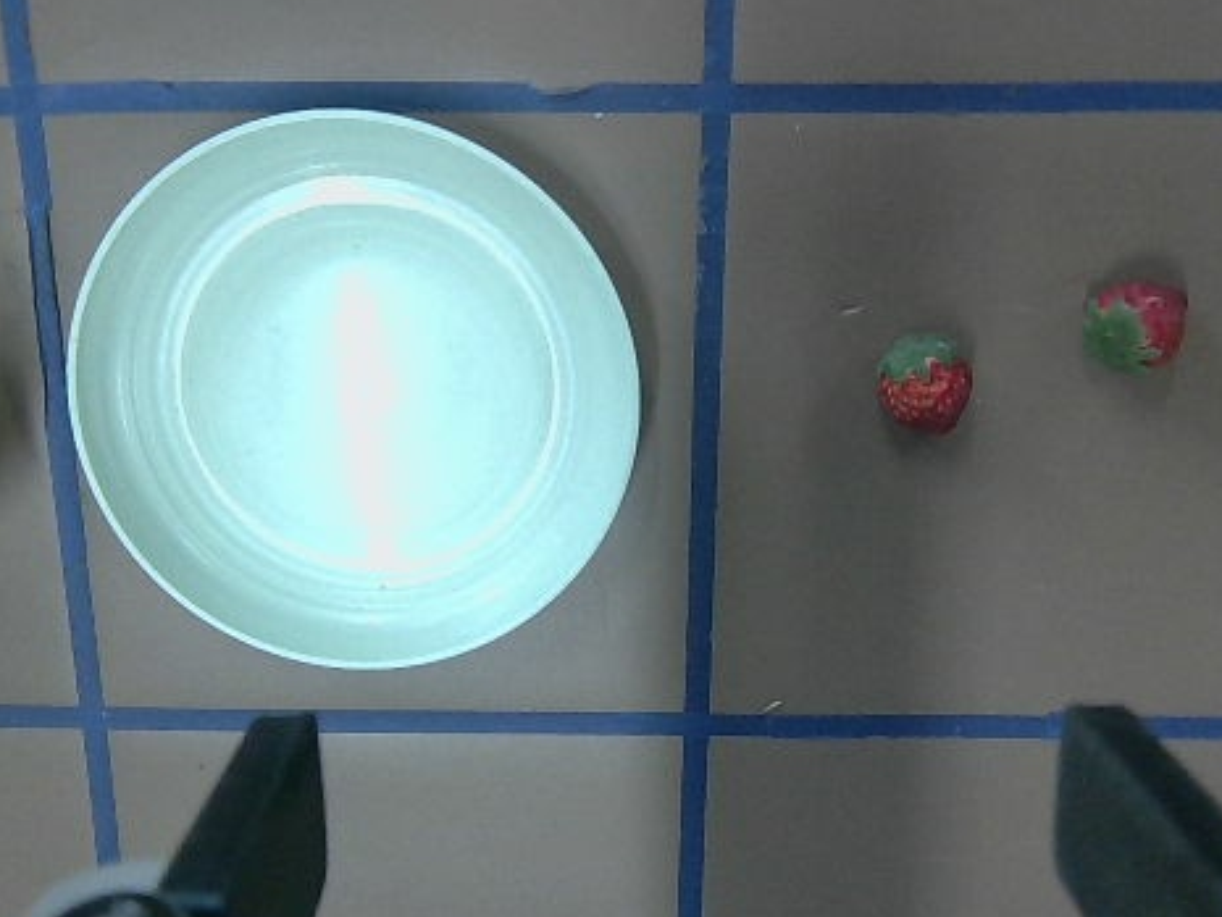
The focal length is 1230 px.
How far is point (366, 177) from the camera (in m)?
0.417
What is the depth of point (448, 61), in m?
0.417
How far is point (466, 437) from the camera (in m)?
0.446
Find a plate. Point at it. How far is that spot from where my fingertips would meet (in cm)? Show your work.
Where the fingertips would meet: at (686, 736), depth ≈ 15.9 cm
Plate: at (353, 361), depth ≈ 44.0 cm
Forward = object depth - fingertip depth = 44.0 - 15.9 = 28.1 cm
Right of the fingertips ≈ -9.9 cm
Down from the fingertips ≈ -6.6 cm
Total distance = √(forward² + right² + down²) = √(28.1² + (-9.9)² + (-6.6)²) = 30.5 cm
